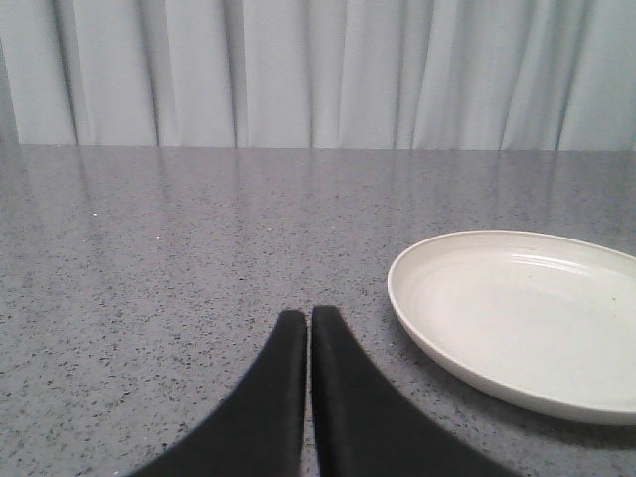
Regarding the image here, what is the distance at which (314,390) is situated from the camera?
10.1cm

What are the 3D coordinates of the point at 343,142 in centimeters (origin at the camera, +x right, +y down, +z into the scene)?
(5.8, -11.8, 76.0)

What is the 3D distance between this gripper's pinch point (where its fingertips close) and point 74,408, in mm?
200

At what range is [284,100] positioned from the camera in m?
0.741

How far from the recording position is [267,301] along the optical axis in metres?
0.356

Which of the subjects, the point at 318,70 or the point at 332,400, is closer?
the point at 332,400

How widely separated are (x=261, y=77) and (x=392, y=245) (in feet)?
1.297

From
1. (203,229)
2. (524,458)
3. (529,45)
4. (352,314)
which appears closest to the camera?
(524,458)

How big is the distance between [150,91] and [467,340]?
2.052 feet

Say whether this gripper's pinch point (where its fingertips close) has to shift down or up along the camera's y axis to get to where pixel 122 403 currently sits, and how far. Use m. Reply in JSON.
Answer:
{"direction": "down", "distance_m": 0.069}

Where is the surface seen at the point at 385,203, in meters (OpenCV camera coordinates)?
(0.087, -0.017, 0.543)

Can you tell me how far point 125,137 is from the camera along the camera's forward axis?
0.780 meters

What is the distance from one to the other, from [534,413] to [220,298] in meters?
0.213

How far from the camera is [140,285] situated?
37.9 cm

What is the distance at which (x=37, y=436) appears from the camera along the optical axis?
24.6 centimetres

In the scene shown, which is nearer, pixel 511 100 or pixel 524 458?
pixel 524 458

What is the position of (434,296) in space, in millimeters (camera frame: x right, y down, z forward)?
(90, 55, 345)

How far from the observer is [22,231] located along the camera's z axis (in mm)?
480

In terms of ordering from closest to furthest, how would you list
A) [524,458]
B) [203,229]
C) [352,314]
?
[524,458] < [352,314] < [203,229]

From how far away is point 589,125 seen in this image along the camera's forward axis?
730 mm

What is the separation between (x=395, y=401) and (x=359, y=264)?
0.331 metres

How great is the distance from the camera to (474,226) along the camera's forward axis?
0.479m

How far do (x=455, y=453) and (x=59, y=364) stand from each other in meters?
0.291

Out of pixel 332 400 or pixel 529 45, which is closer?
pixel 332 400

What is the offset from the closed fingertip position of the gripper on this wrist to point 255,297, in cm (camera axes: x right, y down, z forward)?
(-3.7, 2.8, 24.2)

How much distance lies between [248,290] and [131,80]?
0.504 m

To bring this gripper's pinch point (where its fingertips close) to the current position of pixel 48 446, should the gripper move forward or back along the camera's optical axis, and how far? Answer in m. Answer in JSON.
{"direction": "forward", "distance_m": 0.120}
